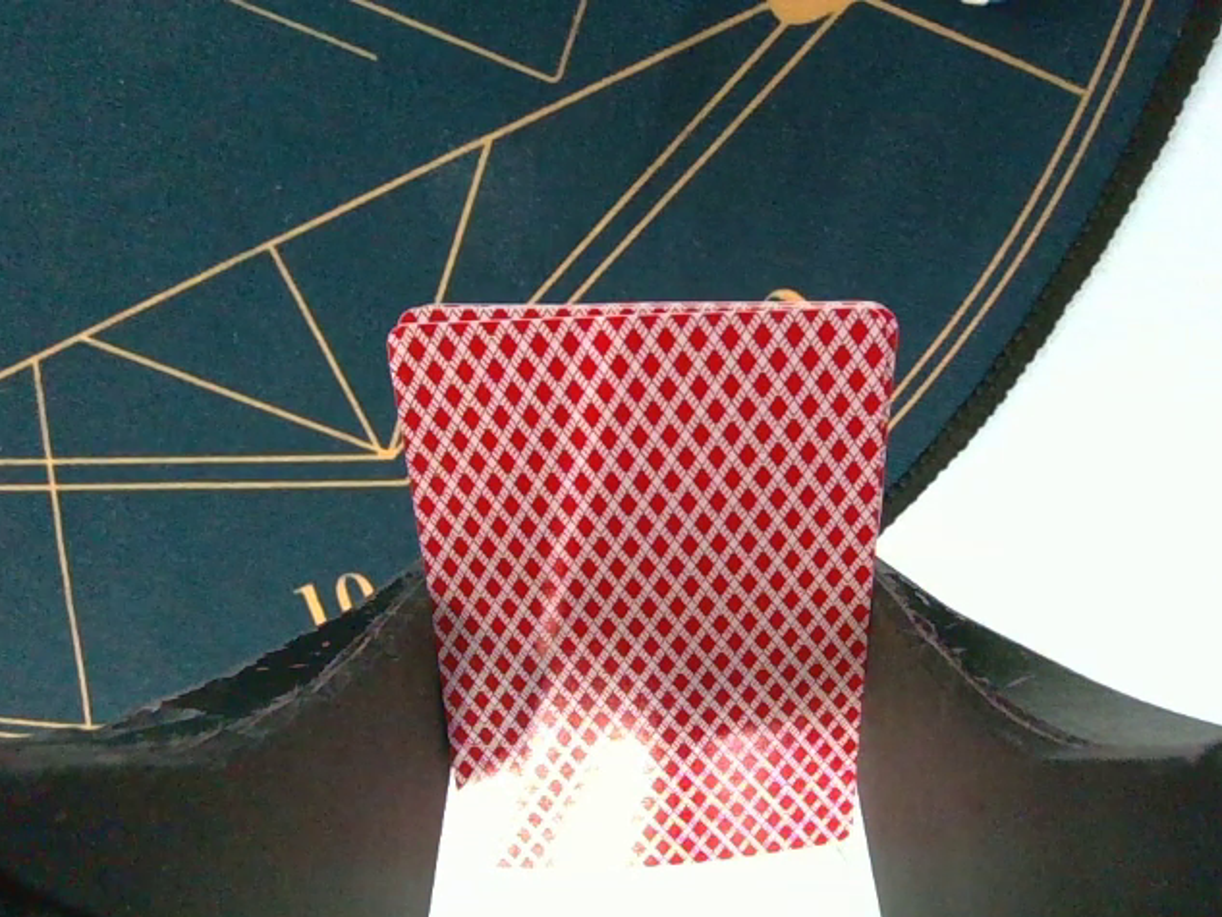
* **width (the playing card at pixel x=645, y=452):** 6.1 cm.
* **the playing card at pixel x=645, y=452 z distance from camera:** 10.8 cm.
